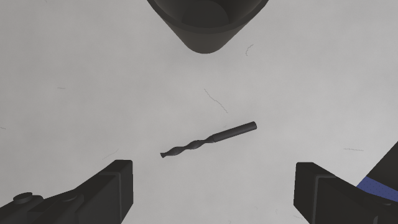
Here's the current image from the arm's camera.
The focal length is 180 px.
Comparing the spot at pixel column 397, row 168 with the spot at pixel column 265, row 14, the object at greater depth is the spot at pixel column 397, row 168.
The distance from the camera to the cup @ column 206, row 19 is 170 millimeters.
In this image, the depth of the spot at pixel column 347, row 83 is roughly 177 millimeters.
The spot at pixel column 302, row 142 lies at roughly 182 millimeters from the camera.
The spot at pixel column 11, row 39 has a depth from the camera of 179 millimeters.
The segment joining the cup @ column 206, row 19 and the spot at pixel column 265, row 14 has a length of 57 millimeters.
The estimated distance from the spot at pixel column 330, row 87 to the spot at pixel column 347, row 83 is 17 millimeters.
